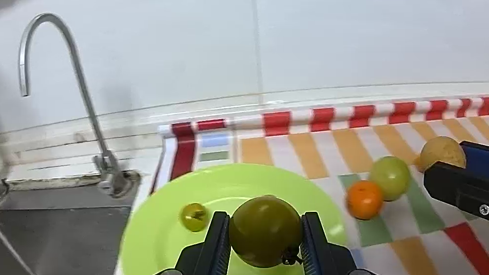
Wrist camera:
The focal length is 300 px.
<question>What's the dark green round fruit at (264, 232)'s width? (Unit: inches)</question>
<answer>1.1 inches.</answer>
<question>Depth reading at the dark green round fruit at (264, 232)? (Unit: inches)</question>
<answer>4.2 inches.</answer>
